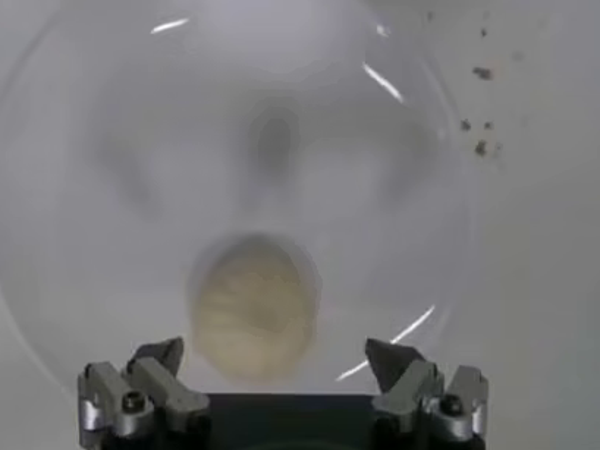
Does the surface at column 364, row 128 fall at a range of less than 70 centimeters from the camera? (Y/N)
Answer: Y.
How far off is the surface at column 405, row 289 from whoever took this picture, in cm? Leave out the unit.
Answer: 35.2
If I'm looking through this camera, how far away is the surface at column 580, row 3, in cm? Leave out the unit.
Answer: 38.8
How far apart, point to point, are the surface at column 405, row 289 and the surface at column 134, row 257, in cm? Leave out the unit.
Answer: 19.2
